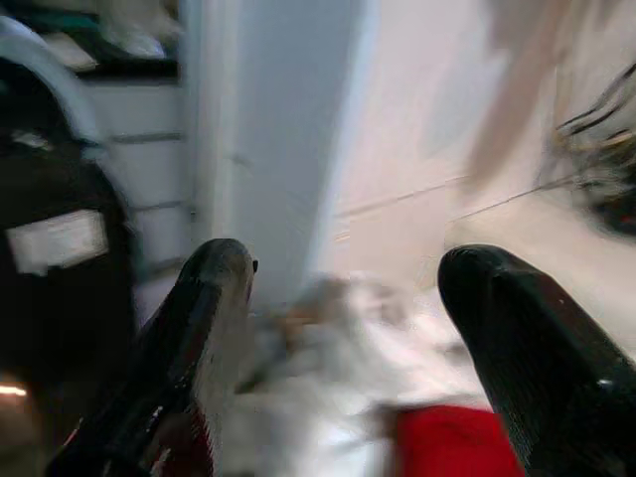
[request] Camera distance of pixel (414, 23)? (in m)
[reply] 0.224 meters or so.
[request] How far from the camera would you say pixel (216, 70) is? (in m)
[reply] The camera is 0.321 meters from pixel (216, 70).
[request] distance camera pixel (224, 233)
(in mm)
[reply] 387 millimeters.
